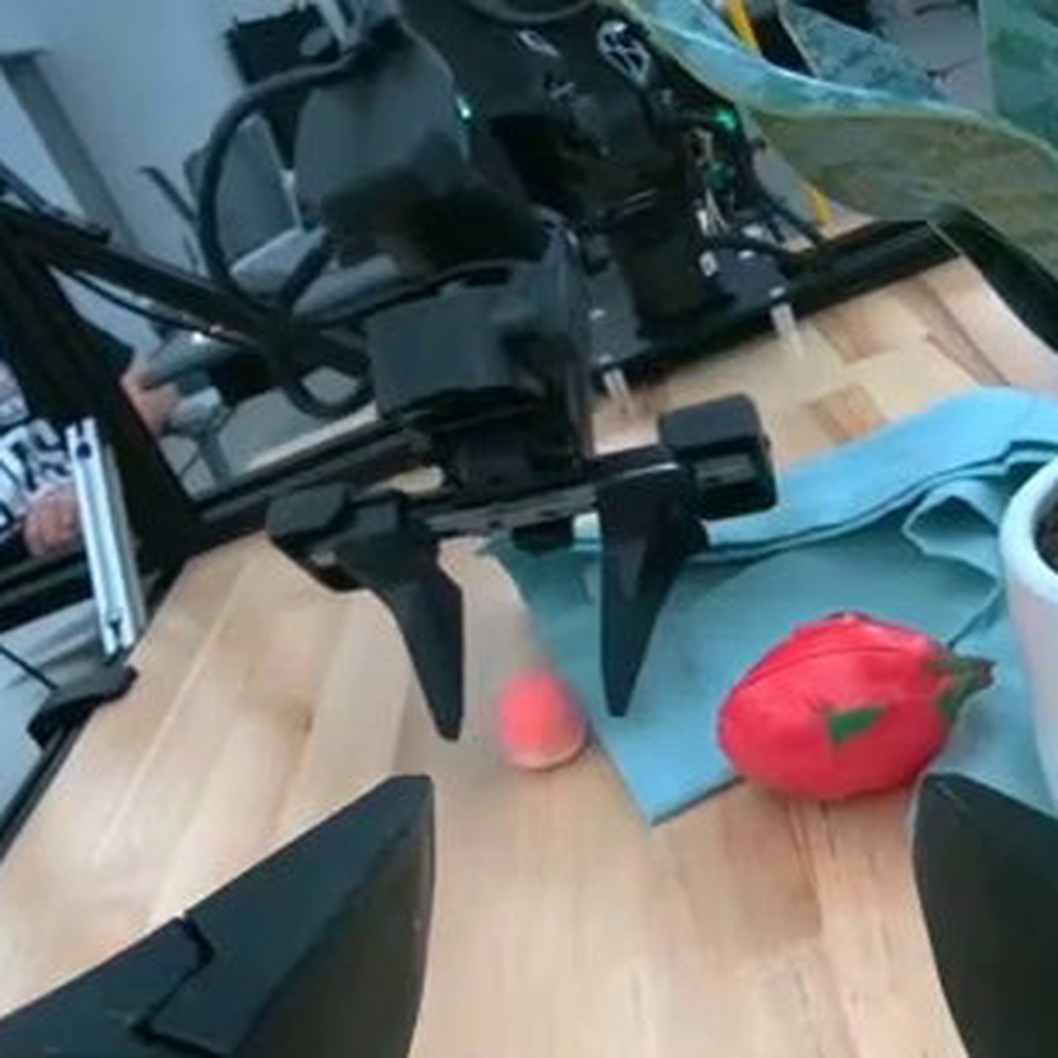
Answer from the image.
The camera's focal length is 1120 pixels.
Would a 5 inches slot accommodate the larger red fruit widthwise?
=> yep
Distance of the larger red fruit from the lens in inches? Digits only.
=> 11.6
